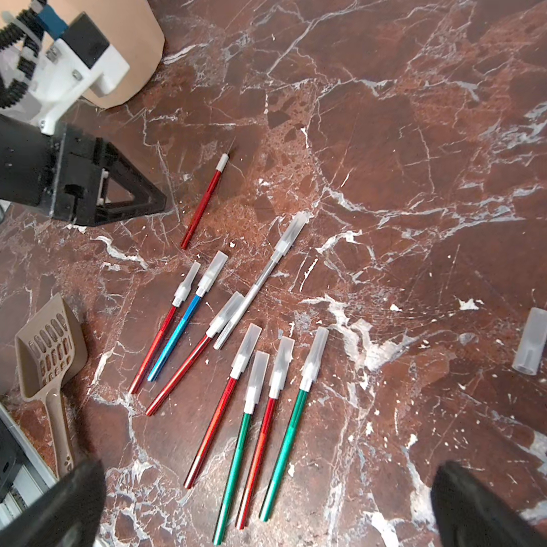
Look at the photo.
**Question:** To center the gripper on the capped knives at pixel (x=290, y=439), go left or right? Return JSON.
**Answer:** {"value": "right"}

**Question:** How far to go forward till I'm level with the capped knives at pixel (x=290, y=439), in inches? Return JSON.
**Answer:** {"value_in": 4.7}

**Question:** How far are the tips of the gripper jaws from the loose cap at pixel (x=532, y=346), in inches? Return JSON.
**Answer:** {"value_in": 8.2}

